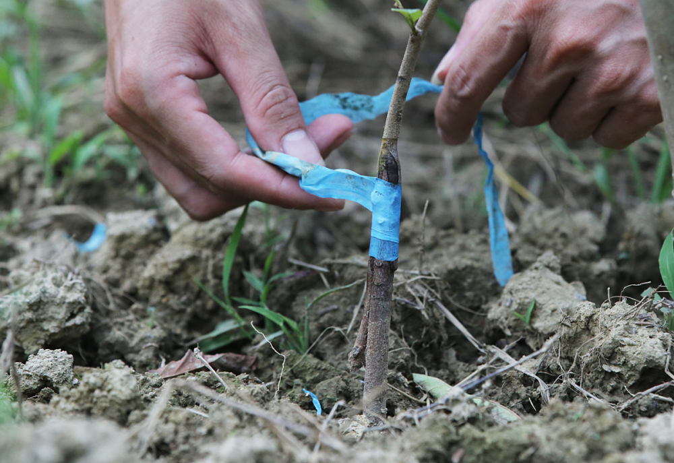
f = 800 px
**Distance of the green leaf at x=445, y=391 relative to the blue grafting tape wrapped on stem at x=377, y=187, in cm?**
My estimate is 8 cm.

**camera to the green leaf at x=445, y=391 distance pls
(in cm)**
About 32 cm.

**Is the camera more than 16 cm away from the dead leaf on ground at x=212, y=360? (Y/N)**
Y

